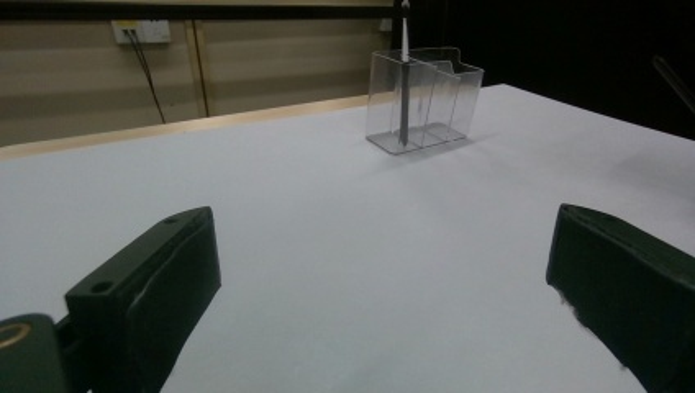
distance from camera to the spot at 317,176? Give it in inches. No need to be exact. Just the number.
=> 14
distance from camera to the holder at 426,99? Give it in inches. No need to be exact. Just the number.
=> 15
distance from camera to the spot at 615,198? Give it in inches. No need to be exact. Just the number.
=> 14
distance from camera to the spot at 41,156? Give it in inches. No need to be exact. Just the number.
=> 14
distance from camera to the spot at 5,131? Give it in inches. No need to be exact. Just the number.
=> 44
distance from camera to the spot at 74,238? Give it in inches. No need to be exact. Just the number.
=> 10
